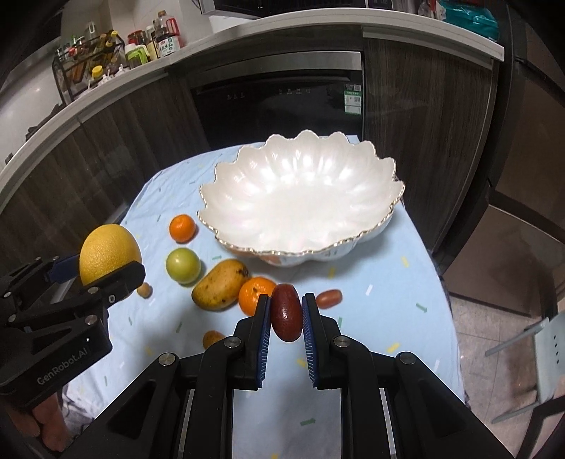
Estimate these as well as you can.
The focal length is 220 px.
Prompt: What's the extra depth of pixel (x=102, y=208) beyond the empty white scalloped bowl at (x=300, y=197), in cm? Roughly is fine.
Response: 14 centimetres

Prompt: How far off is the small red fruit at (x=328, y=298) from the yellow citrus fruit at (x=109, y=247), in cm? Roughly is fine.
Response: 21 centimetres

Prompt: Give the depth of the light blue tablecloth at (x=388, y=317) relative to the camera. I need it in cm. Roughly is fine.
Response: 21 centimetres

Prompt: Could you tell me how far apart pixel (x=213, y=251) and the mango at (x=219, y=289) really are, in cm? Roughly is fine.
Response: 9 centimetres

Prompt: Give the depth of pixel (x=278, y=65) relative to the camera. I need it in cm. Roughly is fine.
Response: 43 centimetres

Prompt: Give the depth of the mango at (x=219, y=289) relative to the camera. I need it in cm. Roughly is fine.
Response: 23 centimetres

